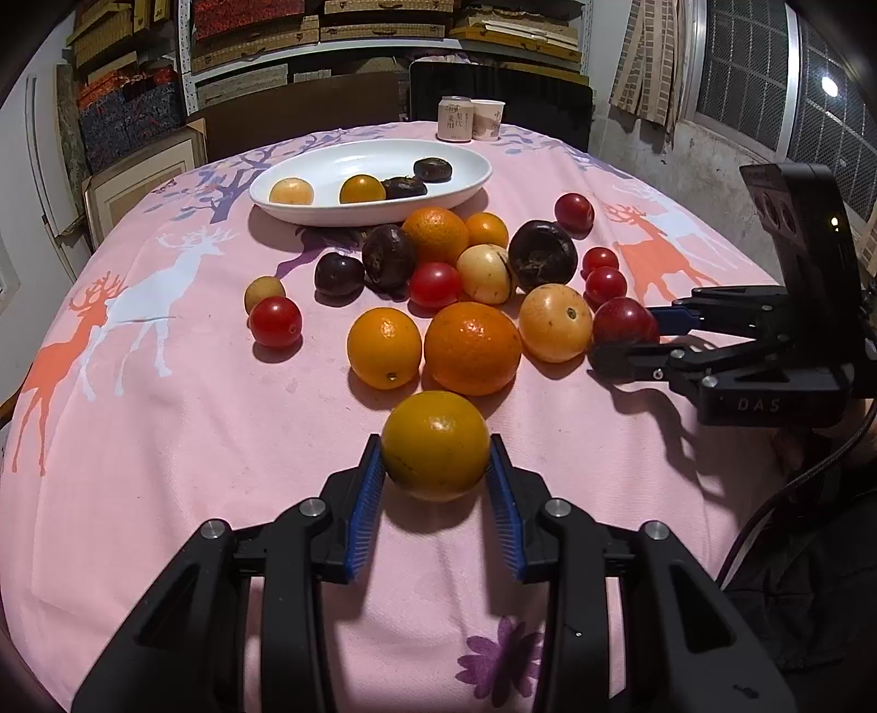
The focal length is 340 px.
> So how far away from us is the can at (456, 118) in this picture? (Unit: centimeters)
Roughly 49.3cm from the viewpoint.
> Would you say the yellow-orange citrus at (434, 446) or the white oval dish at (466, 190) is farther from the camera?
The white oval dish lies farther out.
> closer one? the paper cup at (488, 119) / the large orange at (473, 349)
Closer: the large orange
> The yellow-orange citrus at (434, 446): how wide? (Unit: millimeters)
Just about 35mm.
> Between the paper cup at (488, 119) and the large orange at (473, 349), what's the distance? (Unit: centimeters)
I get 59.7cm.
